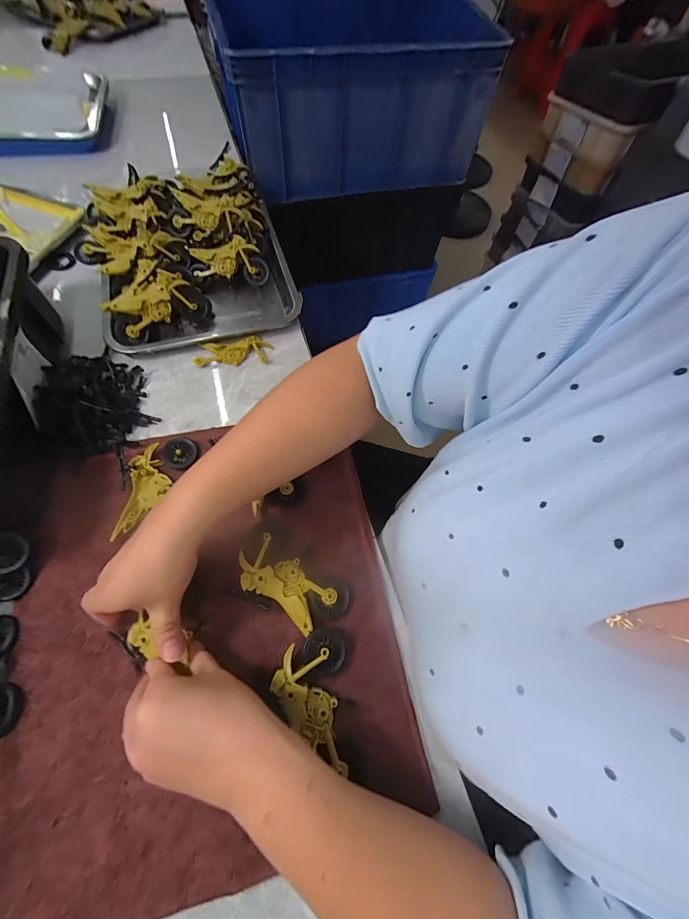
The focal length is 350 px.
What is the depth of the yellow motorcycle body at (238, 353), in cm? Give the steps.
Edges: (193, 361), (267, 355)
Physical size ≈ 9.9 cm
Apparent size = √((267 − 193)² + (361 − 355)²) = 74 px
Distance = focal length × physical size ÷ apparent size = 350 × 9.9 ÷ 74 = 46.8 cm
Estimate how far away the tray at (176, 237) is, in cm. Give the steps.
Edges: (82, 260), (270, 222)
Physical size ≈ 28.3 cm
Apparent size = √((270 − 82)² + (260 − 222)²) = 192 px
Distance = focal length × physical size ÷ apparent size = 350 × 28.3 ÷ 192 = 51.6 cm
